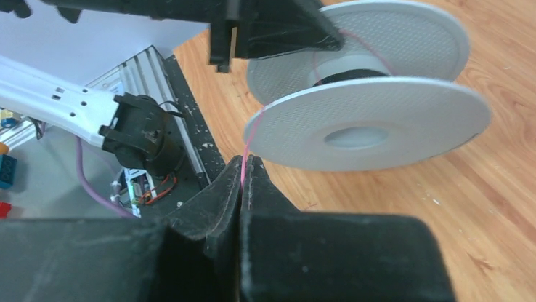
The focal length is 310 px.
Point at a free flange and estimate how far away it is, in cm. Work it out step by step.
Position in the image: (364, 124)
Endpoints: (244, 134), (491, 113)
Size in pixels = sqrt((491 - 244)**2 + (134 - 113)**2) = 248 px
Real size ~ 18.0 cm
Distance = focal length * real size / size in pixels = 310 * 18.0 / 248 = 22.5 cm
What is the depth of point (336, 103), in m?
0.207
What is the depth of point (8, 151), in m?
0.649
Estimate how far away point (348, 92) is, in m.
0.195
